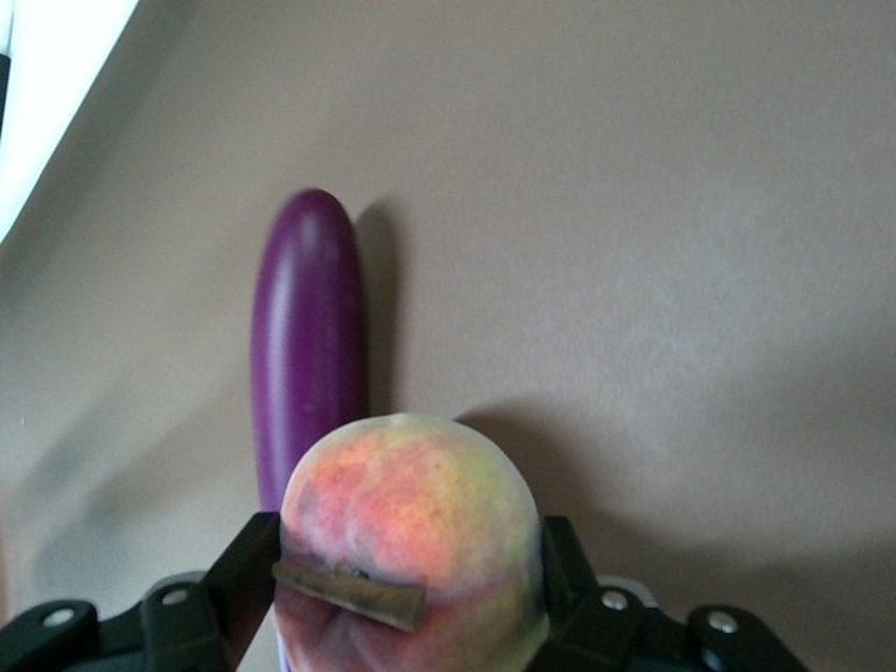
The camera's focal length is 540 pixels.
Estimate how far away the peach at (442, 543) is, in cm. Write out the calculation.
True span ≈ 6.7 cm
Endpoints: (282, 543), (539, 543)
Apparent span = 539 - 282 = 257 px
Depth = focal length * true span / apparent span = 540 * 6.7 / 257 = 14.1 cm
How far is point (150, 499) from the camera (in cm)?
31.3
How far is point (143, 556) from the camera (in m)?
0.32
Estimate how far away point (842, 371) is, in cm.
13.3
